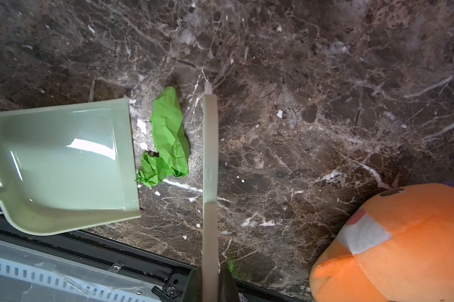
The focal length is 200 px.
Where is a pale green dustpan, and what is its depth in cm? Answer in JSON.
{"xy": [54, 156], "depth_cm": 20.1}
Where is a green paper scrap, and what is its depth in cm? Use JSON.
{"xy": [163, 166], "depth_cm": 22.0}
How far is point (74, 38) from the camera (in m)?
0.170
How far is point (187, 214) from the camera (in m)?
0.255
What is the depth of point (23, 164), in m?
0.195
